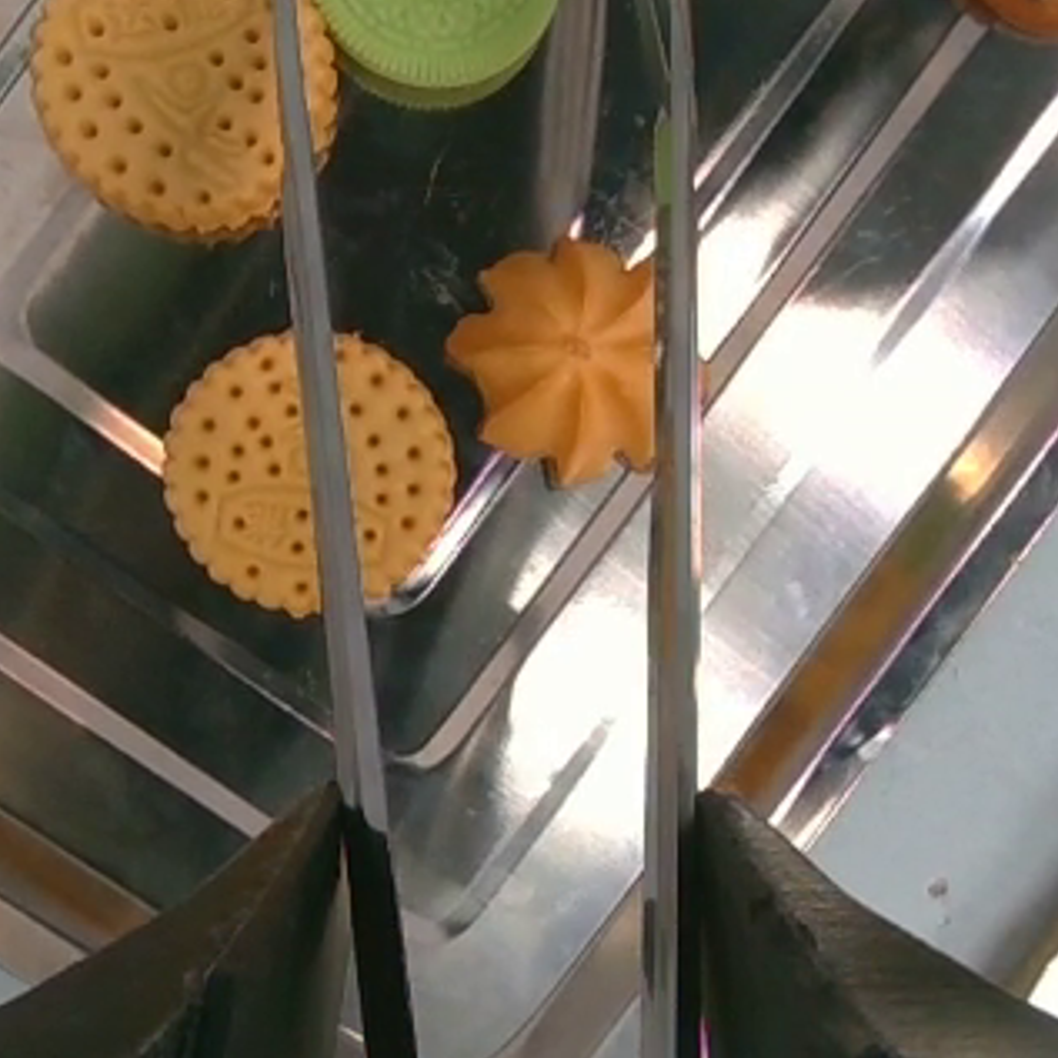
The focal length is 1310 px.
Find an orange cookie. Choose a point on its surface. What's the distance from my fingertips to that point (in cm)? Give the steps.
Where the fingertips would meet: pixel (518, 823), depth ≈ 14.9 cm
Orange cookie: pixel (148, 65), depth ≈ 20.8 cm
Forward = object depth - fingertip depth = 20.8 - 14.9 = 5.9 cm
Right of the fingertips ≈ -6.0 cm
Down from the fingertips ≈ -11.5 cm
Straight-line distance = √(forward² + right² + down²) = √(5.9² + (-6.0)² + (-11.5)²) = 14.2 cm
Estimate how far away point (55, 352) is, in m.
0.22
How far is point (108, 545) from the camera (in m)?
0.23
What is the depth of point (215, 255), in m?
0.23
